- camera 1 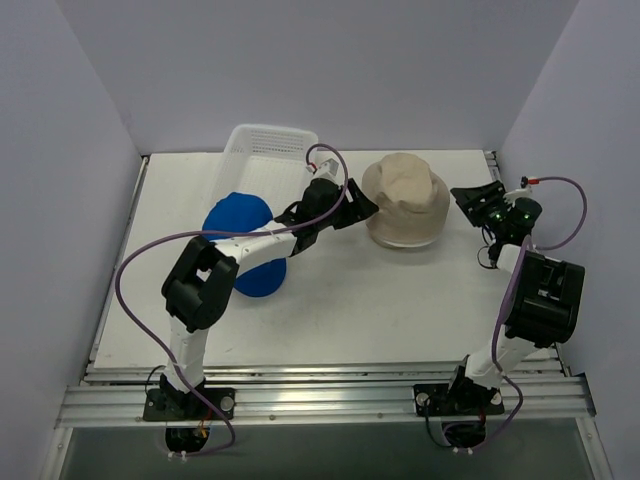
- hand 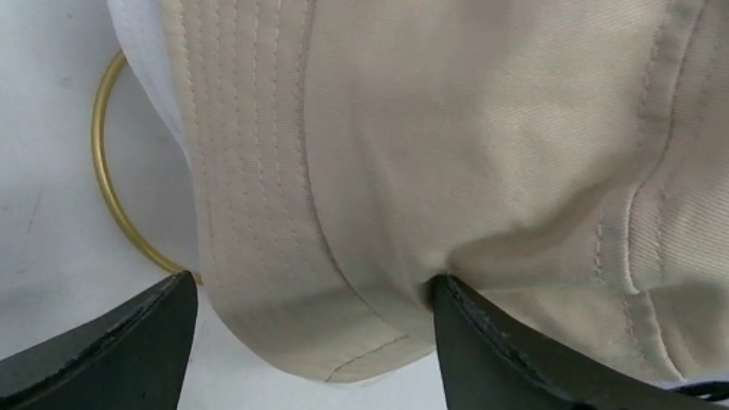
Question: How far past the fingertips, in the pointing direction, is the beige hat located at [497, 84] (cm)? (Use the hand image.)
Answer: 2.0 cm

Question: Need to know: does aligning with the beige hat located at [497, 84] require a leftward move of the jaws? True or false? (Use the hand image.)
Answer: false

